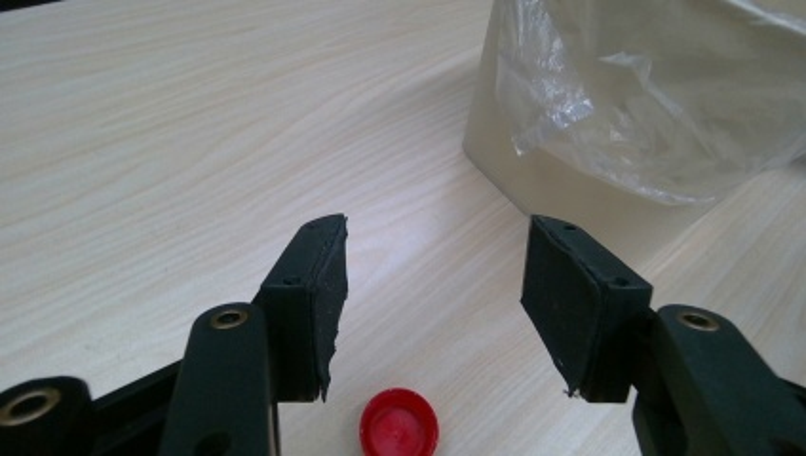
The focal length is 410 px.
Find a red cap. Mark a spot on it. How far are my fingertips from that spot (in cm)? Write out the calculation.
Where the fingertips would meet: at (438, 255), depth: about 11.4 cm
Red cap: at (398, 418), depth: about 17.9 cm
Ahead = object depth - fingertip depth = 17.9 - 11.4 = 6.5 cm
Right of the fingertips: about -1.2 cm
Down from the fingertips: about 7.5 cm
Total distance = sqrt(ahead^2 + right^2 + down^2) = sqrt(6.5^2 + (-1.2)^2 + 7.5^2) = 10.0 cm
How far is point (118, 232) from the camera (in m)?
0.224
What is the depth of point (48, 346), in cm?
18.7
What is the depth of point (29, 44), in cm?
31.3
